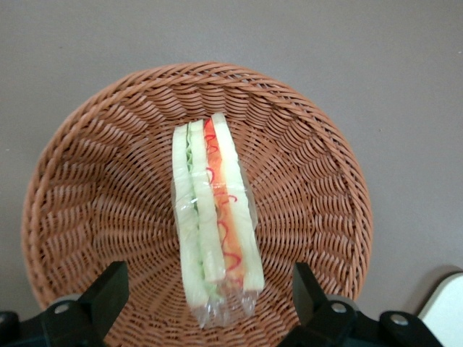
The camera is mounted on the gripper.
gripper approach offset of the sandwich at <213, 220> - 0.020 metres
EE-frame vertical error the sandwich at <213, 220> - Up: 0.022 metres
